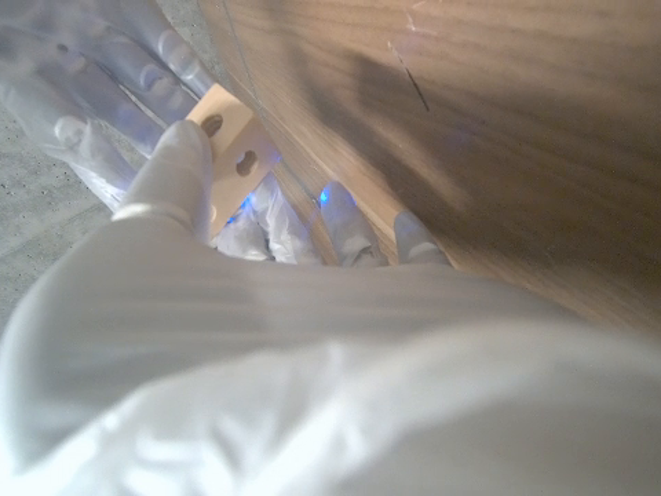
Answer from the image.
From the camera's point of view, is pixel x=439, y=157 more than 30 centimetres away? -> no
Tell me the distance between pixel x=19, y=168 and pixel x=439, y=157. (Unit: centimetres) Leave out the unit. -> 75.4
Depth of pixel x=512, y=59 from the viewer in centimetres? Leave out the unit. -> 10.7
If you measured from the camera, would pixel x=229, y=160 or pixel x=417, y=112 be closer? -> pixel x=229, y=160
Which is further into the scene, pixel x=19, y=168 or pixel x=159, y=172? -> pixel x=19, y=168
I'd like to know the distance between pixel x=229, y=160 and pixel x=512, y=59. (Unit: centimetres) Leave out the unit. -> 10.7
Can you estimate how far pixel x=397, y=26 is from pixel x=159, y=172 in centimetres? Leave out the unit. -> 12.4
